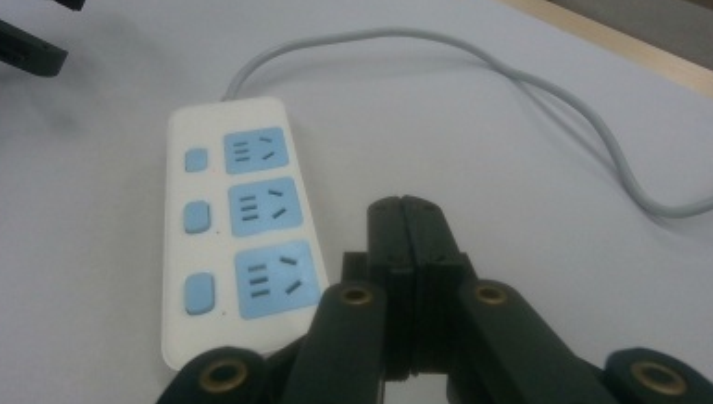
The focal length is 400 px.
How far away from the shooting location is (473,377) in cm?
6.6

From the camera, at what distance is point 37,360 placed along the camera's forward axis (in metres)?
0.183

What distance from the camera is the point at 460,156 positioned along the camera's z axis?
277mm

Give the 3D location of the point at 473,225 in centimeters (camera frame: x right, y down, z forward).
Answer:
(7.0, 1.4, 24.1)

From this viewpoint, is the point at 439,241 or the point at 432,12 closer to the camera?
the point at 439,241

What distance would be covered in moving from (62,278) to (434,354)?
209 mm

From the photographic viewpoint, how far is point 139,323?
0.195 meters

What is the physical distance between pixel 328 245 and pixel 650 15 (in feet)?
7.673

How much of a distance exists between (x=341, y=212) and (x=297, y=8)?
25.5 cm

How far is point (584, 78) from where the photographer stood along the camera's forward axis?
1.123 ft

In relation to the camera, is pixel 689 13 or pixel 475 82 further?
pixel 689 13

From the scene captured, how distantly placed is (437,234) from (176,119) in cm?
20.8

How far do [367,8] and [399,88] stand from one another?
0.132 m

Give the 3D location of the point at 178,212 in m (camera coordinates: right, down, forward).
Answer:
(-0.088, 0.005, 0.202)

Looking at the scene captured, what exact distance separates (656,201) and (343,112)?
0.727ft

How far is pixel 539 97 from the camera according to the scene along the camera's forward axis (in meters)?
0.323

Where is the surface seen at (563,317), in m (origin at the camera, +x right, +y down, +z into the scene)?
(0.108, 0.060, 0.207)

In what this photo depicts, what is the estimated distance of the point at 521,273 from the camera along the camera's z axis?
0.729 ft

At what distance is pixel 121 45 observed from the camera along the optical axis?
13.52 inches

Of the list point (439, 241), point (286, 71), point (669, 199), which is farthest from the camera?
point (286, 71)

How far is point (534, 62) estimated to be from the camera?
0.355m

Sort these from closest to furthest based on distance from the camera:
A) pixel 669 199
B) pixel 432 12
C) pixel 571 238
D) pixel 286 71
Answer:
pixel 571 238
pixel 669 199
pixel 286 71
pixel 432 12

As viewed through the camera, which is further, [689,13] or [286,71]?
[689,13]
